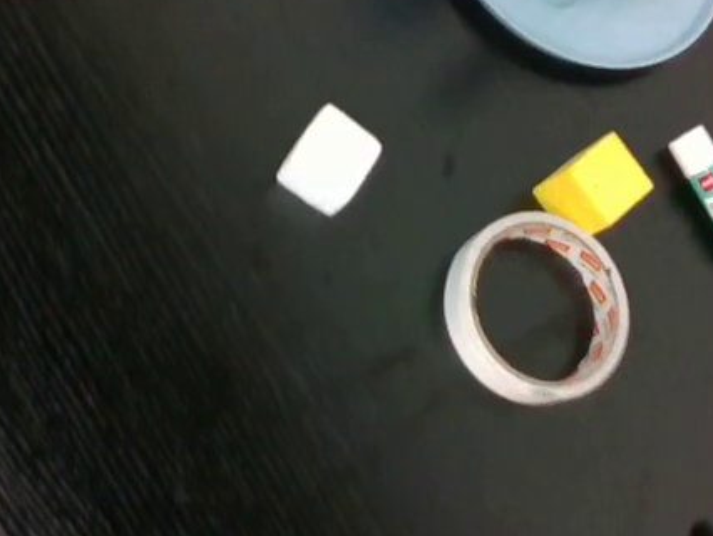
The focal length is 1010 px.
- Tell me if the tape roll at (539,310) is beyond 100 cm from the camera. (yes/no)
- No
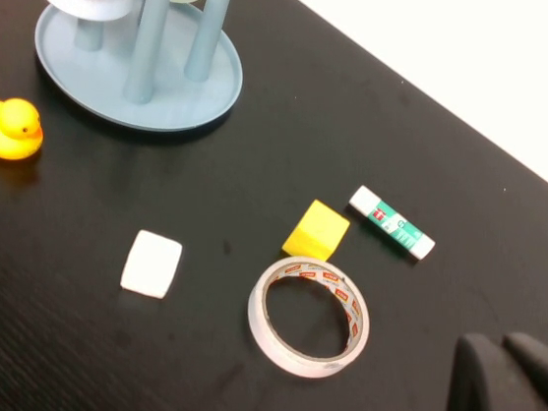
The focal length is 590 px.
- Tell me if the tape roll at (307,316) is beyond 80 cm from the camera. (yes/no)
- No
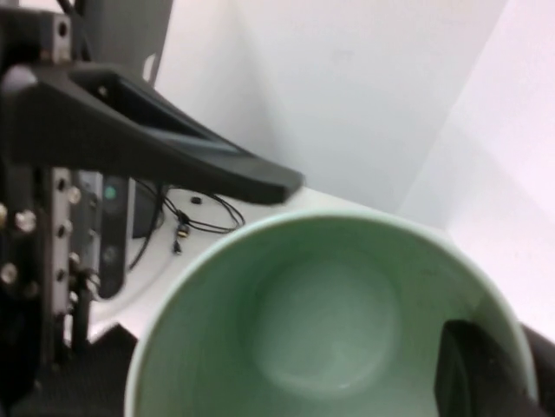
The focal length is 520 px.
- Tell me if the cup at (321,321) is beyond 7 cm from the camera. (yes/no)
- Yes
